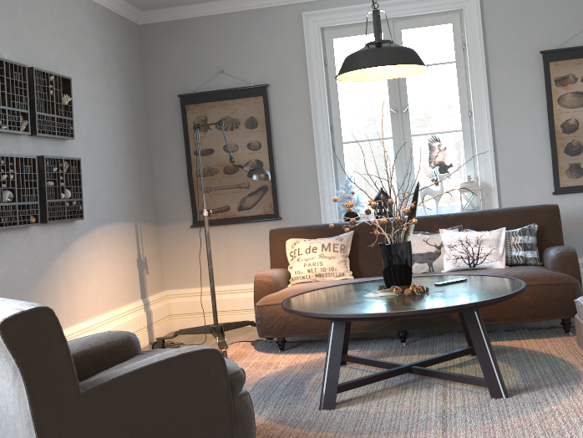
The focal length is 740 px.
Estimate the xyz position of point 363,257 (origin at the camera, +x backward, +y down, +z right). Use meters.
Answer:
(-5.45, 0.29, 0.53)

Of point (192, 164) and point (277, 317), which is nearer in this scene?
point (277, 317)

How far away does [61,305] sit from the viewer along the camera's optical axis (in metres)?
4.77

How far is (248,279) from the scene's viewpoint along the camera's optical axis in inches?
249

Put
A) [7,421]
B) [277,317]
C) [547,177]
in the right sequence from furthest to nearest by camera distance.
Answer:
[547,177], [277,317], [7,421]

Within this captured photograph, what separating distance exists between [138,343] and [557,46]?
417 cm

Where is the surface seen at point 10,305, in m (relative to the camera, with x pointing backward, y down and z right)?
(-2.40, 0.27, -0.89)

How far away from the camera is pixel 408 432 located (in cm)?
313

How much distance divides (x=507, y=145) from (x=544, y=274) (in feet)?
5.07

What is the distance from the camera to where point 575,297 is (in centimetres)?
455

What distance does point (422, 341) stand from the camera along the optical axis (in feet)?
16.2

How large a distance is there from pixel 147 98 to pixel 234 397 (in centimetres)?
418

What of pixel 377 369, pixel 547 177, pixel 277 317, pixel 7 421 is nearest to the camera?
pixel 7 421

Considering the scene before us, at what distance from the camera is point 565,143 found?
5705 mm

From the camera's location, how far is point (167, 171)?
6.42 m

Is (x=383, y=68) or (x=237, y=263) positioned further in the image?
(x=237, y=263)

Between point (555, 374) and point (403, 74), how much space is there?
180 centimetres

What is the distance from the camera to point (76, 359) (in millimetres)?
3025

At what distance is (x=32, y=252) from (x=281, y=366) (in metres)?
1.64

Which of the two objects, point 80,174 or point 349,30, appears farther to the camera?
point 349,30

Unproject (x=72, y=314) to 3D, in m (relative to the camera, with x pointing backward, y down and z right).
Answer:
(-4.89, 0.62, -1.42)

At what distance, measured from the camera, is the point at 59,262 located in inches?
189

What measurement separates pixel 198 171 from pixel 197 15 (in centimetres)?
132
